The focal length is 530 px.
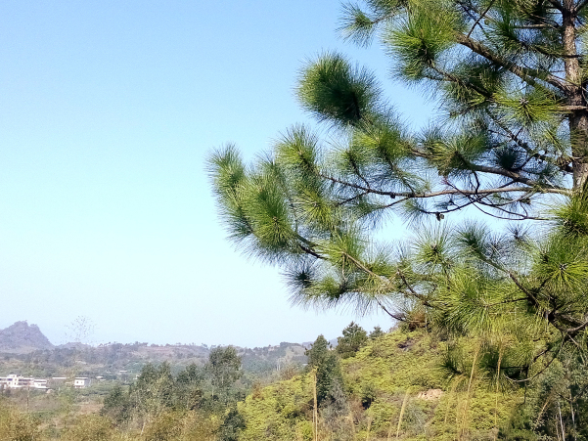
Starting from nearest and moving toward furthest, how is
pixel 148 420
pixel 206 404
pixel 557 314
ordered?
pixel 557 314 → pixel 148 420 → pixel 206 404

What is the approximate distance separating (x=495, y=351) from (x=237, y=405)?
24.7 meters

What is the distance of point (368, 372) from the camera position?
840 inches

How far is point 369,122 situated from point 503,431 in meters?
14.0

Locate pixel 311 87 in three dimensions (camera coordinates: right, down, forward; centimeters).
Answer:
(10, -73, 287)

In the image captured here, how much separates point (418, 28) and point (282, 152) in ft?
3.07

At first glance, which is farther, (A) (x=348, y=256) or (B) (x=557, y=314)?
(A) (x=348, y=256)

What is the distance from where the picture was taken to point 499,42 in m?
2.56

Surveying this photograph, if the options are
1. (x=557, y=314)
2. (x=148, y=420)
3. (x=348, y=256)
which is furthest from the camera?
(x=148, y=420)

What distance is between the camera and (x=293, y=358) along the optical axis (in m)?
62.5

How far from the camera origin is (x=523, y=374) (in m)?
2.58

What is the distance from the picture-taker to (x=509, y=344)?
102 inches

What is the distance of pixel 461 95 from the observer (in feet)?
8.62

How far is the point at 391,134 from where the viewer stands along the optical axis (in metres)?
2.64

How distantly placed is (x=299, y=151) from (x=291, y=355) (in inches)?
3111

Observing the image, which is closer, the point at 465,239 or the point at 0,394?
the point at 465,239

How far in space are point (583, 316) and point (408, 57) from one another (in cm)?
134

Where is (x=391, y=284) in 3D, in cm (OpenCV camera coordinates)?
(46, 29, 243)

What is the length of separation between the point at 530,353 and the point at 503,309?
83 centimetres

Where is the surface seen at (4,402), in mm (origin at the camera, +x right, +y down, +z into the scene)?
(-7824, 4916, 14719)

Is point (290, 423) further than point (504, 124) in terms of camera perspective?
Yes

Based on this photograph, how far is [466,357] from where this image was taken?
2615mm

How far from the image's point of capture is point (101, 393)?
156 ft
